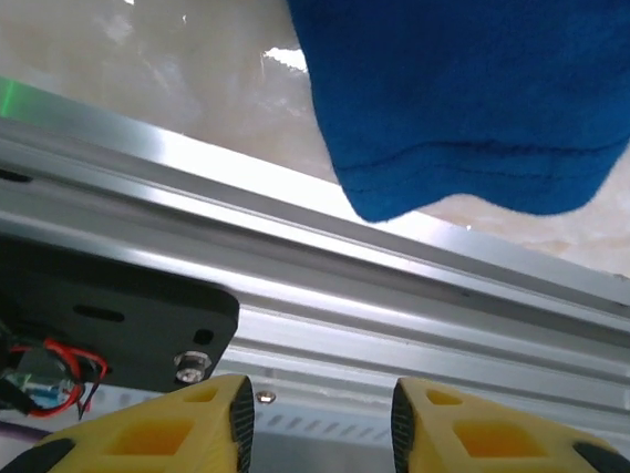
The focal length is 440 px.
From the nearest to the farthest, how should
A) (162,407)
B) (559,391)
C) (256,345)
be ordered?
(162,407) < (256,345) < (559,391)

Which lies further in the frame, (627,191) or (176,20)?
(627,191)

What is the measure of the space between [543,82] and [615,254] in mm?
85

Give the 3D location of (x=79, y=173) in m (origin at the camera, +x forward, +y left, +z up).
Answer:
(0.131, 0.071, 0.019)

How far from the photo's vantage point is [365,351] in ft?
0.606

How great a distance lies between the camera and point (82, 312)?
0.149 m

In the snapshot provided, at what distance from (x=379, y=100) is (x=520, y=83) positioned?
29 mm

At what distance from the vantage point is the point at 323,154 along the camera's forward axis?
0.362 feet

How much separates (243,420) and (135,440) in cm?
2.1

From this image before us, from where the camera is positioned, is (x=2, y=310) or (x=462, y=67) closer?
(x=462, y=67)

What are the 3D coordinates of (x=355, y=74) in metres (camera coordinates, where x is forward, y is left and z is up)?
(0.091, -0.009, 0.034)

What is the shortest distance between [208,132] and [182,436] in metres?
0.067

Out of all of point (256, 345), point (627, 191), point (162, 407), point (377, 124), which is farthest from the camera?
point (256, 345)

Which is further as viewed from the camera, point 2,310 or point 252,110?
point 2,310

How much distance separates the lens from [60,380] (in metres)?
0.183

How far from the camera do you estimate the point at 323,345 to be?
18.1 cm

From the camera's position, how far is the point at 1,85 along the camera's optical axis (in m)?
0.103

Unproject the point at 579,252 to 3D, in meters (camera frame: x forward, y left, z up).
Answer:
(0.142, -0.087, -0.005)

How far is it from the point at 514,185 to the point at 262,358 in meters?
0.128

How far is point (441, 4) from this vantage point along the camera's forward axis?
0.262 feet

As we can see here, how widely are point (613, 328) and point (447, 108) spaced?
0.542 ft

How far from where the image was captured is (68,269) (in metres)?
0.137

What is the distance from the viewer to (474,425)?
71 mm
